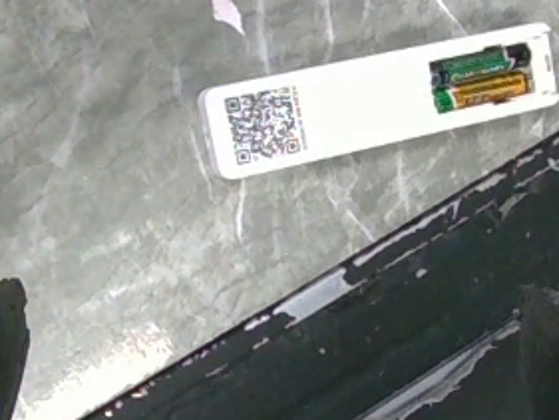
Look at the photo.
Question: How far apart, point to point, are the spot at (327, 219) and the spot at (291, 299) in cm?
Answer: 3.6

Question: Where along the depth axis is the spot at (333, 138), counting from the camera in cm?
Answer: 33.2

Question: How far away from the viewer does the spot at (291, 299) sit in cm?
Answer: 35.5

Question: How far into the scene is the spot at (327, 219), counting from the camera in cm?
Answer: 35.7

